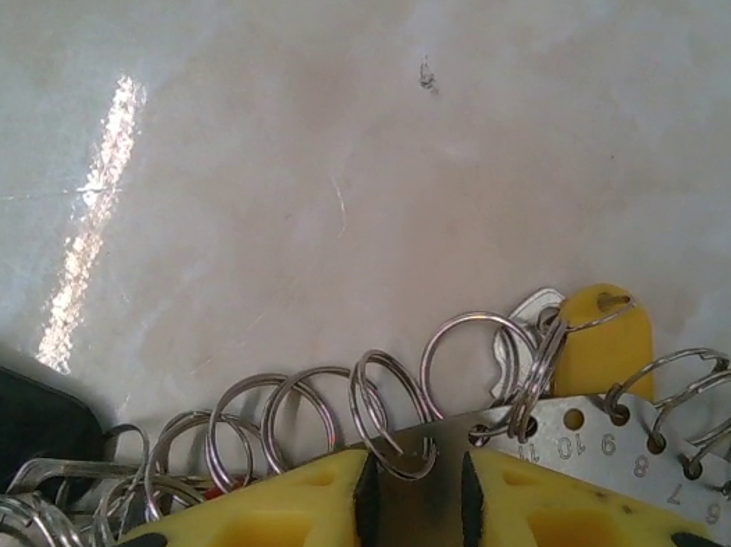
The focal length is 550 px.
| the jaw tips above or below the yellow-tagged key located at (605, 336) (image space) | below |
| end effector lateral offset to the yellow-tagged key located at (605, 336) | right 1.5 inches |
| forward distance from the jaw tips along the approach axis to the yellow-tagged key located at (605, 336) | 1.0 inches |
